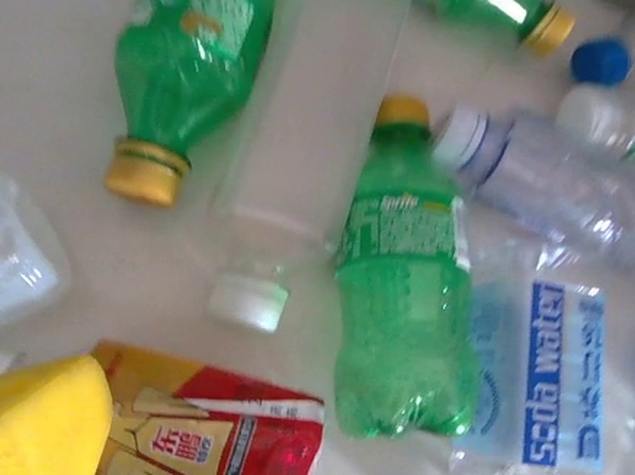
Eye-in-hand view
- Shifting the gripper to the camera's left: is that moving closer to the red-labelled bottle at (215, 449)?
= yes
- Suppose the crushed green bottle at (201, 28) is dragged straight away from the upright-lying green bottle at (404, 304). Which way does it move in the camera's view, right or left?
= left
- The gripper is over the upright-lying green bottle at (404, 304) and must go to the red-labelled bottle at (215, 449). Which way across the image should it move, right or left?
= left
- Which way should the gripper move sideways to bump into the crushed green bottle at (201, 28), right or left, from the camera's view?
= left
